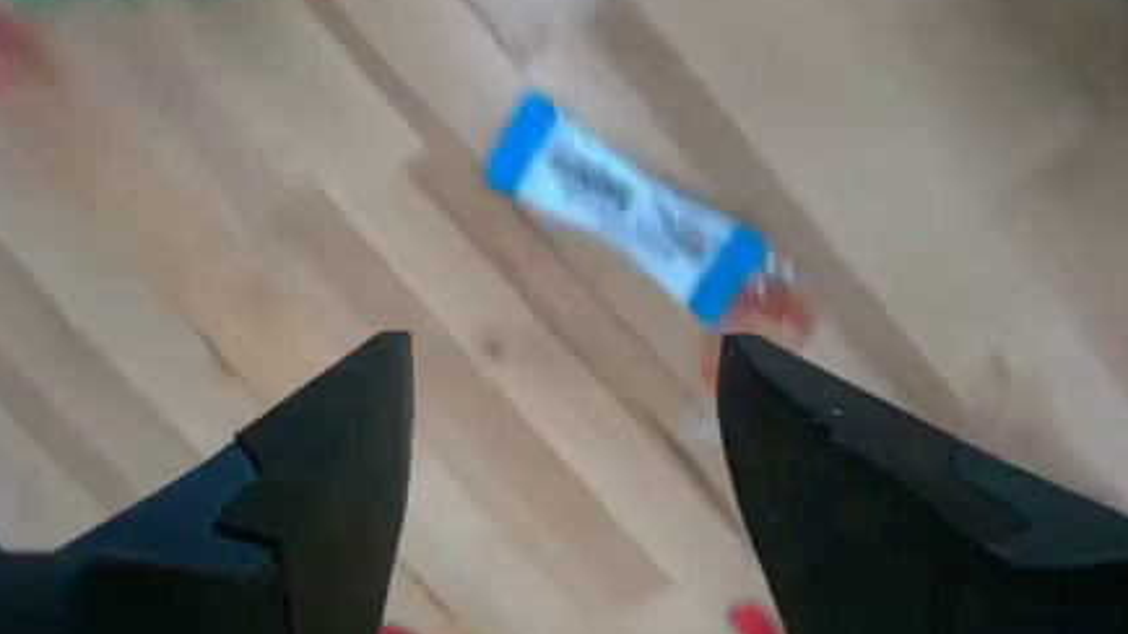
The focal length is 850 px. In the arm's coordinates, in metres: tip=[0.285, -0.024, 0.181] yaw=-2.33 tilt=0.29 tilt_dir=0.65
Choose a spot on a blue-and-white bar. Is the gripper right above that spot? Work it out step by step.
Blue-and-white bar: at (622, 216)
Going straight down, the gripper lands at: (698, 127)
Offset right in the image ≈ -0.022 m
Offset up in the image ≈ -0.028 m
Image right, in the arm's axes = (cos(yaw), sin(yaw)) = (cos(-2.33), sin(-2.33)) = (-0.688, -0.725)
Image up, in the arm's axes = (-sin(yaw), cos(yaw)) = (0.725, -0.688)
Move = offset right × image right + offset up × image up = -0.022 × (-0.688, -0.725) + (-0.028) × (0.725, -0.688) = (-0.005, 0.035) m
Target = tip + move = (0.285, -0.024) + (-0.005, 0.035) = (0.280, 0.011) m
Distance to move = √((-0.005)² + 0.035²) = 0.035 m
Lined up (within 0.02 m)? 0.035 ≥ 0.02, so no
